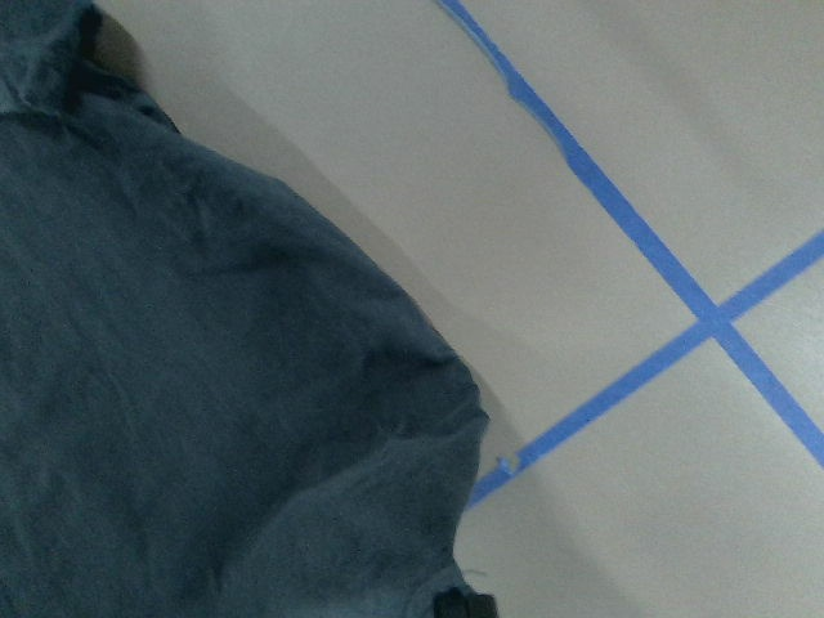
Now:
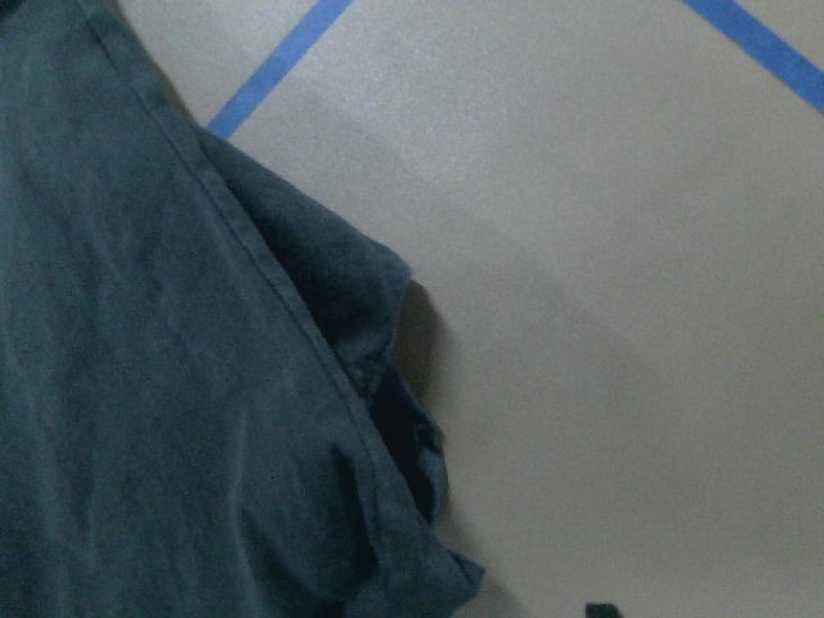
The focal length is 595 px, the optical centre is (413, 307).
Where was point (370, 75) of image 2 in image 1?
out of view
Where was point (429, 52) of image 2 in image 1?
out of view
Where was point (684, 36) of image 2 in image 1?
out of view
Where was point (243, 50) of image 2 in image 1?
out of view
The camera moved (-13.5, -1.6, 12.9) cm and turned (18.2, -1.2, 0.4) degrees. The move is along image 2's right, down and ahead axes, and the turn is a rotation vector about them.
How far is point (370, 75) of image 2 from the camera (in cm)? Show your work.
Same point in image 1: out of view, so can't triangulate
Estimated depth: about 20.8 cm
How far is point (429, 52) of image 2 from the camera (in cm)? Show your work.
Same point in image 1: out of view, so can't triangulate
Estimated depth: about 20.5 cm
